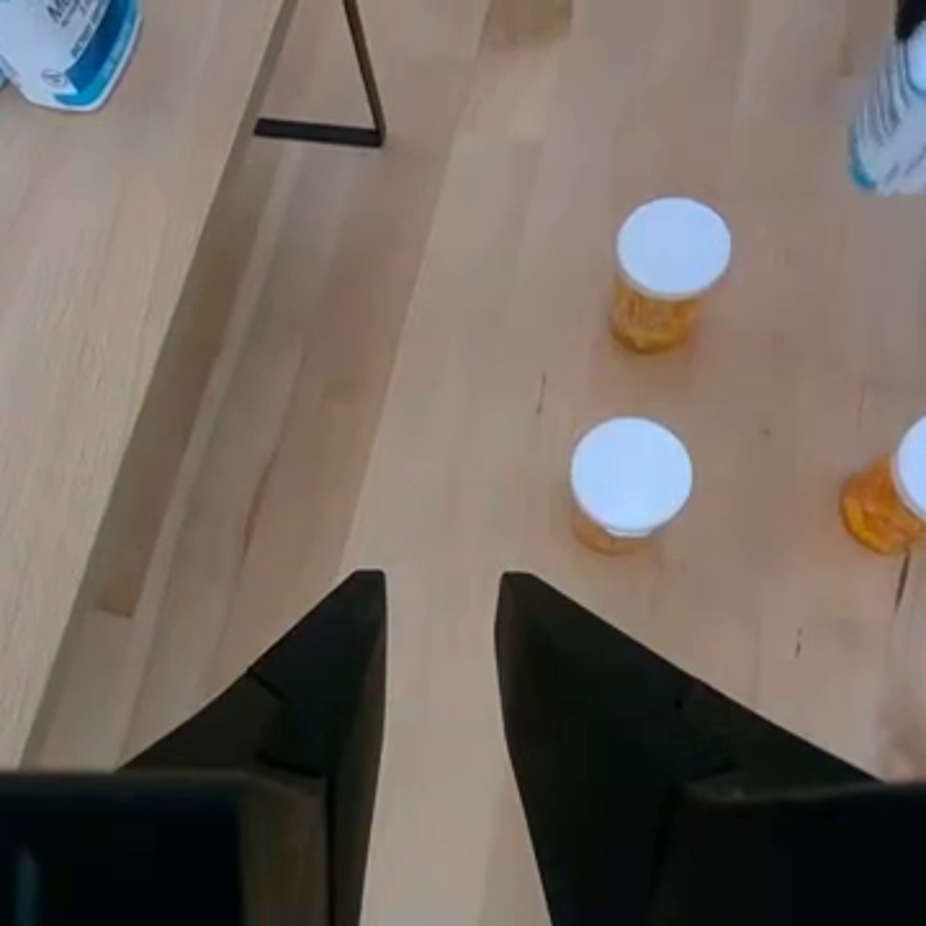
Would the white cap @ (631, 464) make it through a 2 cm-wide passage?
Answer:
No.
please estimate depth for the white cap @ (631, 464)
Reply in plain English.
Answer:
Seen from the camera, the white cap @ (631, 464) lies at a depth of 12.6 in.
